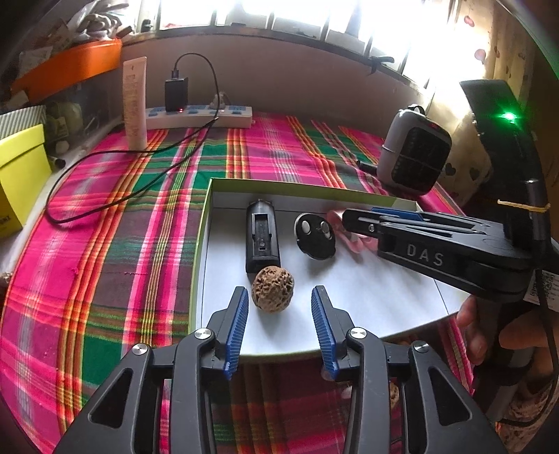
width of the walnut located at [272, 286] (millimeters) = 27
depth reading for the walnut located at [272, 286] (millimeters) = 129
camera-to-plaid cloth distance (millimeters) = 127
